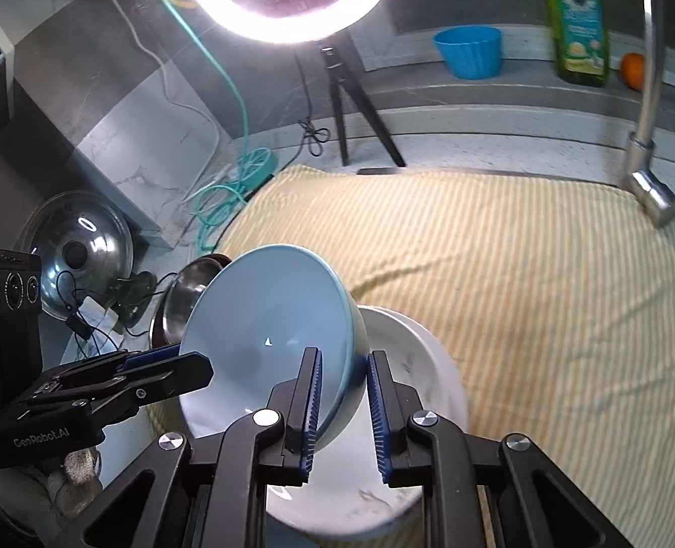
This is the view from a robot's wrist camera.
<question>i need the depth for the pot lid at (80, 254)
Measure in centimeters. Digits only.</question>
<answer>51</answer>
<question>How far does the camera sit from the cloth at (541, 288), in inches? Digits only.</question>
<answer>9</answer>
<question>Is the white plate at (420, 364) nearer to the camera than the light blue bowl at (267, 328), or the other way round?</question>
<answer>light blue bowl</answer>
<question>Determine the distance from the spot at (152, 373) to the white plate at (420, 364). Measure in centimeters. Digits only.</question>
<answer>17</answer>
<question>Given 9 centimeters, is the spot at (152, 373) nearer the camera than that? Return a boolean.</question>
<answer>false</answer>
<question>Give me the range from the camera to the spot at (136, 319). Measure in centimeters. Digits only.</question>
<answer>53</answer>
